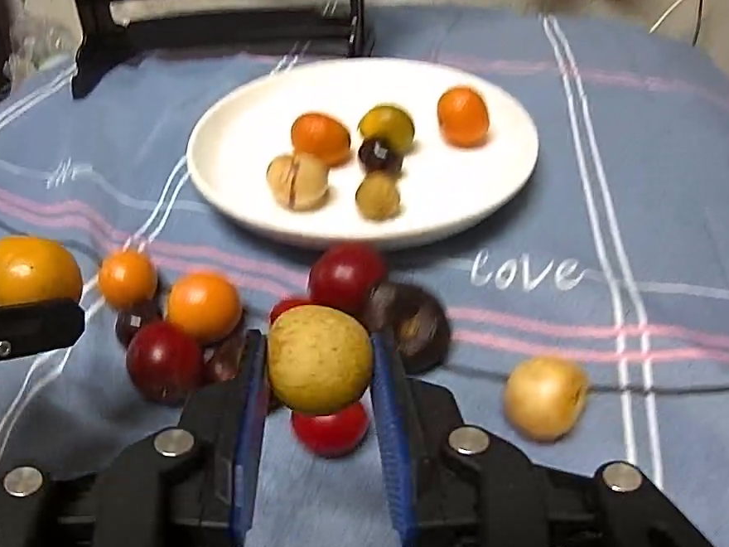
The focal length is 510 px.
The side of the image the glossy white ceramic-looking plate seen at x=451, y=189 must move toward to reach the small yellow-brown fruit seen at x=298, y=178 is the left.
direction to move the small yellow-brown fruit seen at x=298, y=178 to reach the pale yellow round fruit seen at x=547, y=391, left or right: right
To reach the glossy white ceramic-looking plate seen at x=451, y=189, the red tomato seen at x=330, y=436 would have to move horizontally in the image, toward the right.
